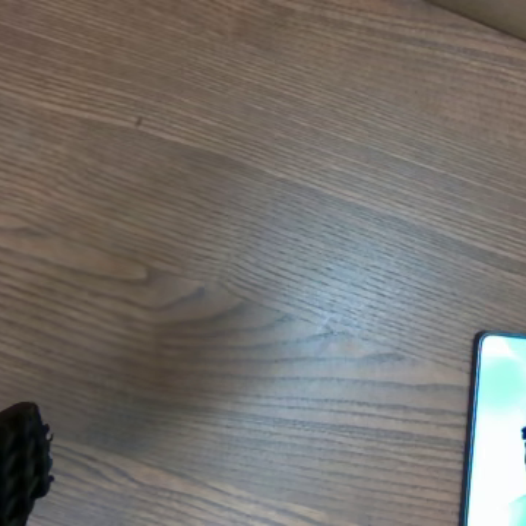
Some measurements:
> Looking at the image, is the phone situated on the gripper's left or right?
right
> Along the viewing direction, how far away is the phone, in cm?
33.4
